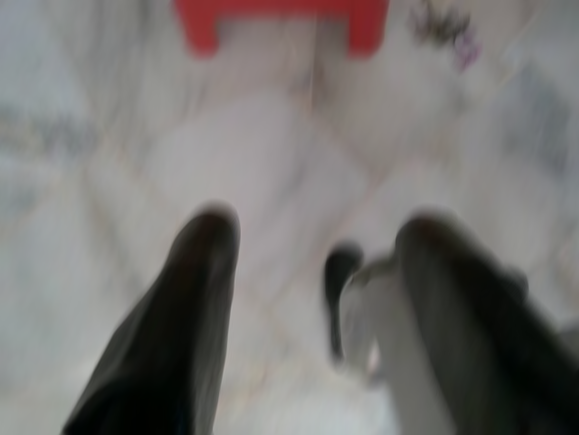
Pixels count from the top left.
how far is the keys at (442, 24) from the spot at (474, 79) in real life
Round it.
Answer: approximately 11 cm
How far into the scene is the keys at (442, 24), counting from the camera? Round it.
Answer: approximately 62 cm
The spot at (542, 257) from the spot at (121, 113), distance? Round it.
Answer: approximately 76 cm
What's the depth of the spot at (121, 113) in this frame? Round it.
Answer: approximately 64 cm
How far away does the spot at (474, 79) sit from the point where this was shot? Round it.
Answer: approximately 62 cm
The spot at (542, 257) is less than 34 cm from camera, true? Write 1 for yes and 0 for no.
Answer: 0
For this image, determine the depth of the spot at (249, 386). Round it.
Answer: approximately 62 cm
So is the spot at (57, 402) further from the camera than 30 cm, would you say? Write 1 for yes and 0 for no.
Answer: 1
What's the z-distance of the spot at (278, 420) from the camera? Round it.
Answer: approximately 62 cm
